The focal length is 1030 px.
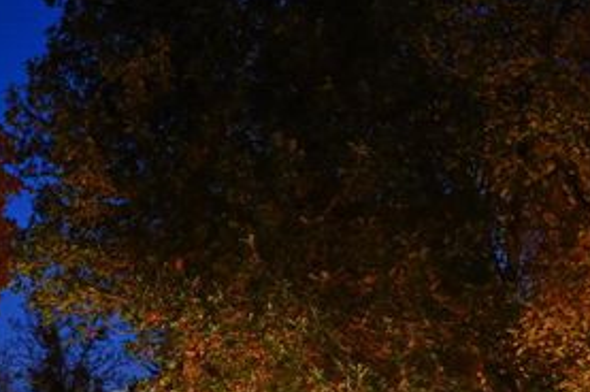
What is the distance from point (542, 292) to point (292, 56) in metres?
5.52

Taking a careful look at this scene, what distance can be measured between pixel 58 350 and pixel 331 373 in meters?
28.5

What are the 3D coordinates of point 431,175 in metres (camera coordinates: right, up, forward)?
(1.68, 0.24, 12.80)

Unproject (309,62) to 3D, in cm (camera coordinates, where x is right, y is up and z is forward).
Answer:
(17, 157, 1233)

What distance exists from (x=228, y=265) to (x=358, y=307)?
4.93 feet

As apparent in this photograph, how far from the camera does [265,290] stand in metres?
10.6

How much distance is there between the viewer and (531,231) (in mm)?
16664

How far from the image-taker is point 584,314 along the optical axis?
1466 centimetres

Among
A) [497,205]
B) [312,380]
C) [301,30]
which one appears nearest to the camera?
[312,380]

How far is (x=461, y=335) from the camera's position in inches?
440

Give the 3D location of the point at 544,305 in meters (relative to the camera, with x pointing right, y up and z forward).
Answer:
(3.53, -1.56, 14.66)

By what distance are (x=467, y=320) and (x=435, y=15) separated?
4.06 metres

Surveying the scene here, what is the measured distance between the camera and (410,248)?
1136cm

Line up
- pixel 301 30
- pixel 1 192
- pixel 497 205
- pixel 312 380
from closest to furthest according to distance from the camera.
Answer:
1. pixel 312 380
2. pixel 301 30
3. pixel 497 205
4. pixel 1 192

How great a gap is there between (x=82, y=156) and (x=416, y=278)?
4.33 m

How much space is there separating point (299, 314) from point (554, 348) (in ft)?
12.8

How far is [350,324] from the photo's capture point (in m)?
10.8

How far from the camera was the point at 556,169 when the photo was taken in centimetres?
1462

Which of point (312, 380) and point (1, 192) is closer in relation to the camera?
point (312, 380)

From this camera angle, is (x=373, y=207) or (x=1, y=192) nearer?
(x=373, y=207)

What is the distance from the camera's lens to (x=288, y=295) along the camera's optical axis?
10493 mm

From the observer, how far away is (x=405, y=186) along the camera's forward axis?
38.6ft

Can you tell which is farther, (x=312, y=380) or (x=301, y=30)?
(x=301, y=30)
